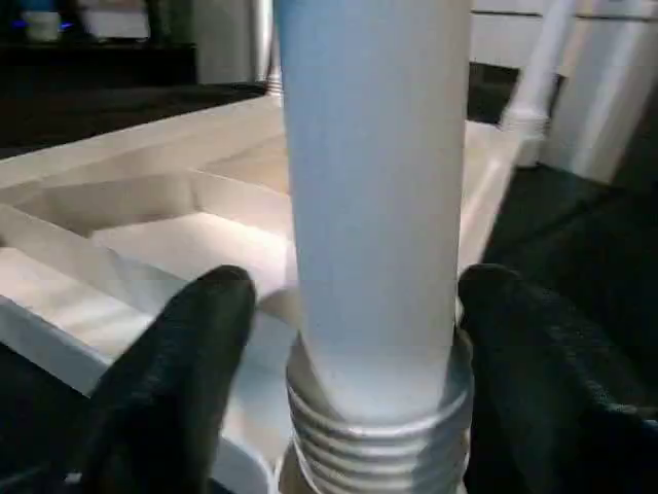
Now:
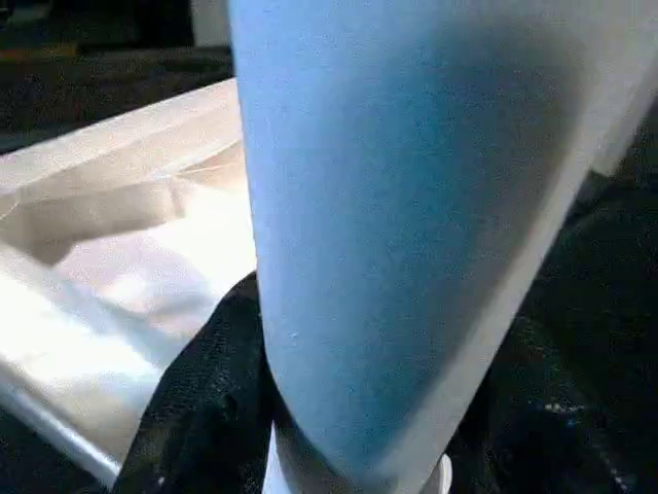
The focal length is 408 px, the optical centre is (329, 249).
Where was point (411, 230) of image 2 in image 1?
out of view
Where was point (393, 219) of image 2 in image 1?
out of view
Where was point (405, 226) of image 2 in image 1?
out of view
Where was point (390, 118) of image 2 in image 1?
out of view
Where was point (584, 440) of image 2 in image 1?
on the gripper
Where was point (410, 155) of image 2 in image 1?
out of view
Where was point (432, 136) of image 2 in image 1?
out of view
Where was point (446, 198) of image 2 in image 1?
out of view
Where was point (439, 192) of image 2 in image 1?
out of view
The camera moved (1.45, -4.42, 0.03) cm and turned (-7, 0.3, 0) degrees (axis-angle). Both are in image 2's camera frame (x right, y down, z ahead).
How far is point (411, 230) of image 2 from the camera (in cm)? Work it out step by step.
Match in image 1: out of view, so can't triangulate
Depth ≈ 4.7 cm
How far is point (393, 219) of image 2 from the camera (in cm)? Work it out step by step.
Match in image 1: out of view, so can't triangulate
Depth ≈ 4.7 cm
